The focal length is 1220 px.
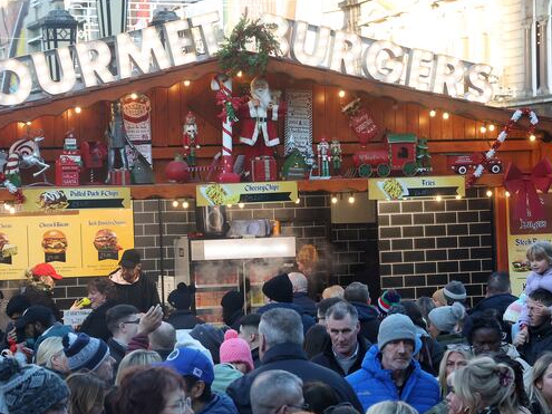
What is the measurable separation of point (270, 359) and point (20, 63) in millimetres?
9717

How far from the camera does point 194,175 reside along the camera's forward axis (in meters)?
17.4

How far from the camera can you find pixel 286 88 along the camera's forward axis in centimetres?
1803

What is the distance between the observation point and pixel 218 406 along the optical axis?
6068 mm

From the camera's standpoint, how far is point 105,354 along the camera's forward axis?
7.81 m

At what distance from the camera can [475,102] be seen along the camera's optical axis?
18299mm

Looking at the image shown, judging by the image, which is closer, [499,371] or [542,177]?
[499,371]

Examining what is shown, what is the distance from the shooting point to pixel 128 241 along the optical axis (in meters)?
18.6

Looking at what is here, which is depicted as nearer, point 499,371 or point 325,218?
point 499,371

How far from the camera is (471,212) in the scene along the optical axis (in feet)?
63.7

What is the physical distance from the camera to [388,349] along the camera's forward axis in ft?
24.9

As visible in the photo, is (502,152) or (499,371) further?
(502,152)

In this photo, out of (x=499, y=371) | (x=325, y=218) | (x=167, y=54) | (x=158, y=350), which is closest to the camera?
(x=499, y=371)

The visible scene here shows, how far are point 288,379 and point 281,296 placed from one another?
538 cm

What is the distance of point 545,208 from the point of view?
1879 centimetres

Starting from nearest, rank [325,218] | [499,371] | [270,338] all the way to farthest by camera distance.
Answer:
[499,371]
[270,338]
[325,218]

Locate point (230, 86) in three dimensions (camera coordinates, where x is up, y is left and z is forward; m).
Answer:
(1.70, 0.65, 17.35)

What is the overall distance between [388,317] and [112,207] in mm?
9133

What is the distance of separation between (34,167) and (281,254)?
4.30 m

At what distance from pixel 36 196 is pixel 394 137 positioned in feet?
17.9

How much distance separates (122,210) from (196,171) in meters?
1.82

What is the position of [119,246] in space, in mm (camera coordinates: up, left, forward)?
(-593, 2373, 18531)

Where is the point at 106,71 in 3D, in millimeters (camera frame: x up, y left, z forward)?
(1821, 2286, 16484)
